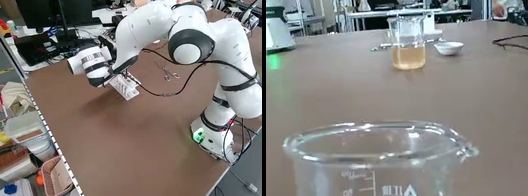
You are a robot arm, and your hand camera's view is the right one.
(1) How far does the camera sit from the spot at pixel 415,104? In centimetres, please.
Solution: Estimated at 40.4 centimetres.
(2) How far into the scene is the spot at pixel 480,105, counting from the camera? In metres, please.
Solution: 0.378 metres from the camera.
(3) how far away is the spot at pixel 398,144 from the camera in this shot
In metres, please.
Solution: It's 0.168 metres away.
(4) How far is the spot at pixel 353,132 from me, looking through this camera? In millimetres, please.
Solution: 168 millimetres or so.
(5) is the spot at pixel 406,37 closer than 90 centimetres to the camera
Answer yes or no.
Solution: yes
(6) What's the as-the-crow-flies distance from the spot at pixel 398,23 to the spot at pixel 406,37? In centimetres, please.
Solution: Roughly 3.2 centimetres in a straight line.
